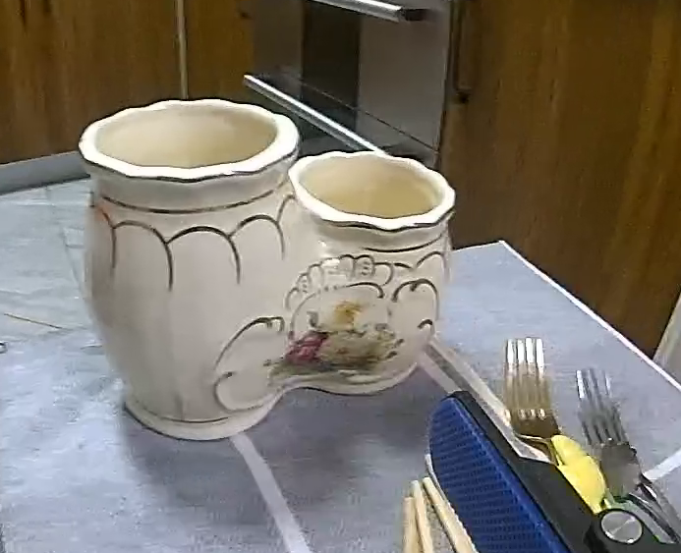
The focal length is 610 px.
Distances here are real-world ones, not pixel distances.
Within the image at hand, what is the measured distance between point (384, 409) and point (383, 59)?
0.676 m

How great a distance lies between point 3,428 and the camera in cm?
24.2

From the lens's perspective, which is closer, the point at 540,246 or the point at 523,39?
the point at 523,39

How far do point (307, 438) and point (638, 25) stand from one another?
0.488 metres

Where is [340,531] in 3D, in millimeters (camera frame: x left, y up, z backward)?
(-4, -102, -230)

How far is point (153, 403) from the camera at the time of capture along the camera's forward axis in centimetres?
24.9

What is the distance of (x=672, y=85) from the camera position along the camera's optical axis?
48.5 cm

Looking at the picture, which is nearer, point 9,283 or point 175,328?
point 175,328

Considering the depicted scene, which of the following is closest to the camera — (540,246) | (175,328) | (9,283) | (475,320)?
(175,328)

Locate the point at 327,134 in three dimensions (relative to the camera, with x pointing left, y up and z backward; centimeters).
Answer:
(1.6, 22.5, -94.6)

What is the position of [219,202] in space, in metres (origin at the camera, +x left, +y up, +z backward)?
(0.041, 0.025, -0.200)

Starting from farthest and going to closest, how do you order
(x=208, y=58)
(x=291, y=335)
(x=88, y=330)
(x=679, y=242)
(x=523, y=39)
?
(x=208, y=58)
(x=523, y=39)
(x=679, y=242)
(x=88, y=330)
(x=291, y=335)

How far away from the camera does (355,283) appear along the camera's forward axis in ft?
0.839

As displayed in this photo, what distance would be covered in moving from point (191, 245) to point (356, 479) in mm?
127

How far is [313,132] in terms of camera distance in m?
1.076

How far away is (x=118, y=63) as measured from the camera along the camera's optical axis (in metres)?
1.499

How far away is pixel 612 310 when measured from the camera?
615 mm

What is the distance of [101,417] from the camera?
264 mm

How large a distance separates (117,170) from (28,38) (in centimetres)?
145.8

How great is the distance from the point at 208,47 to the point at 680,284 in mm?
1255

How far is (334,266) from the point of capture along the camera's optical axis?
0.829 ft

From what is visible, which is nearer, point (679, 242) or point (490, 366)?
point (490, 366)

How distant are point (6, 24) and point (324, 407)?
57.47 inches
